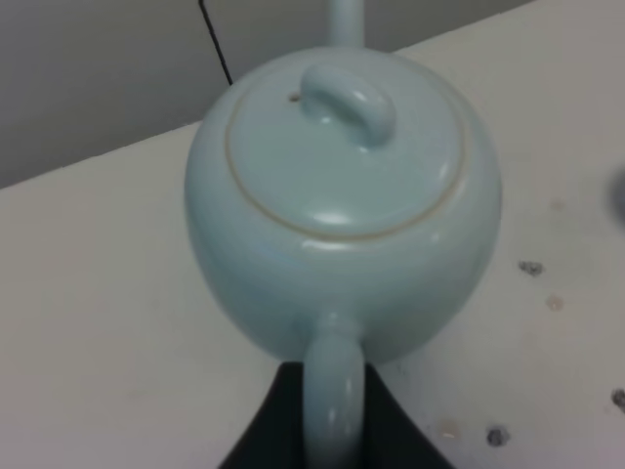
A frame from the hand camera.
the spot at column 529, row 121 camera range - 38 centimetres
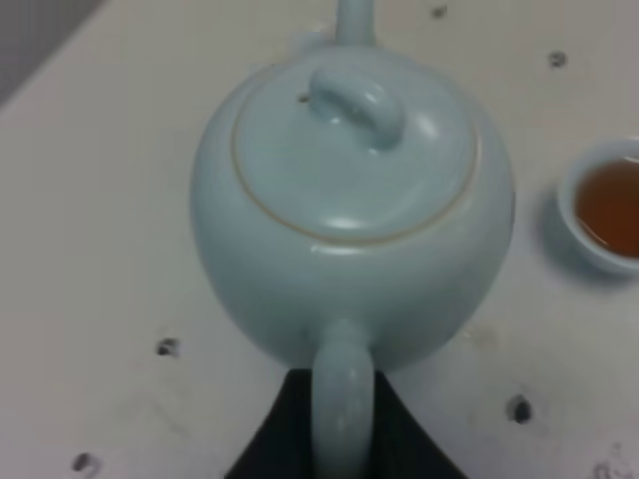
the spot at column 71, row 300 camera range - 30 centimetres
